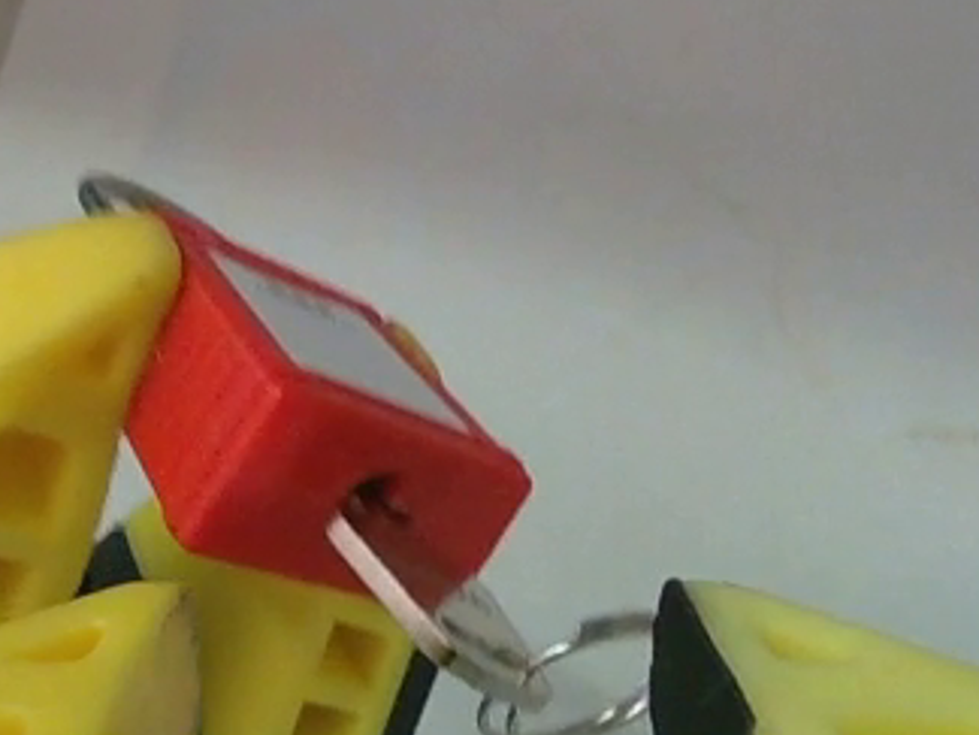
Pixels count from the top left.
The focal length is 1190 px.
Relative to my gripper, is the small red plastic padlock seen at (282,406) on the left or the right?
The answer is left.

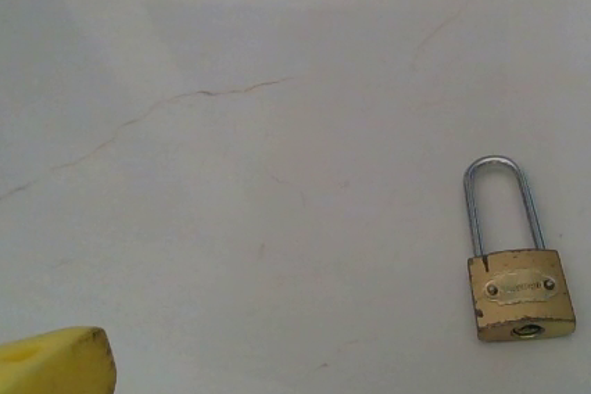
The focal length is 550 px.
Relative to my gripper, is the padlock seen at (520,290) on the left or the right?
The answer is right.

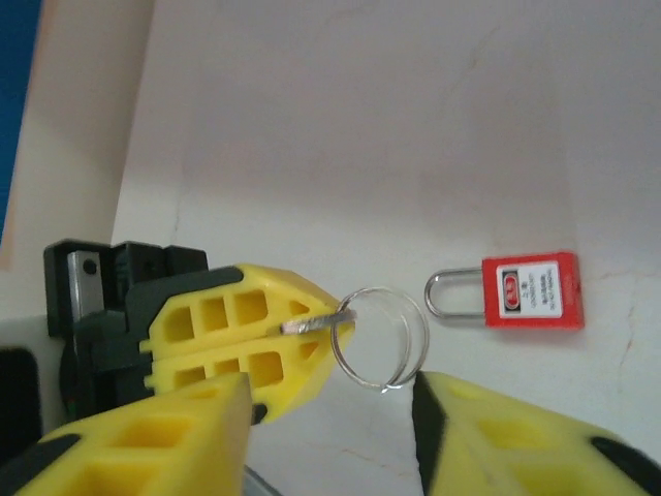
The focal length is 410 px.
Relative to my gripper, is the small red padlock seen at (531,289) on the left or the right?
The answer is right.

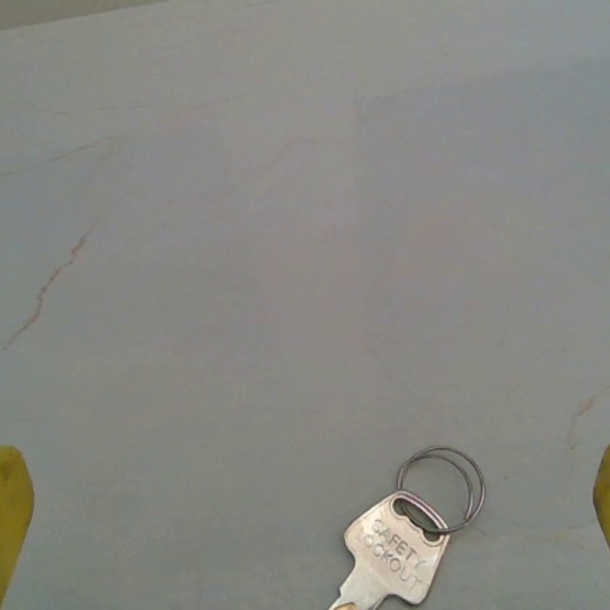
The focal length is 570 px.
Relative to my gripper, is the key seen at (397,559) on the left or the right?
The answer is right.

